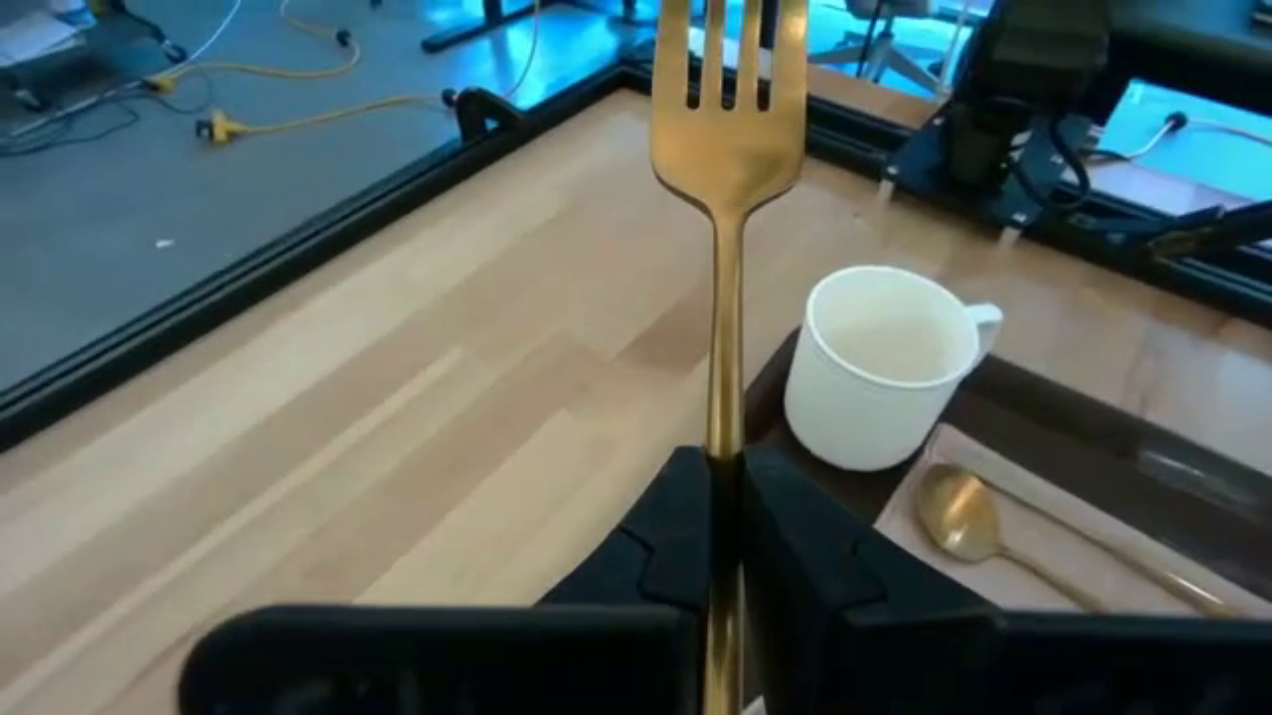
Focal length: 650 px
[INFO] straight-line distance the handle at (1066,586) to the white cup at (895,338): 15.0 cm.
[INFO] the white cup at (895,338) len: 11.3 cm.
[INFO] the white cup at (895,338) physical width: 7.7 cm.
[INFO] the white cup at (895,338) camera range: 36.2 cm.
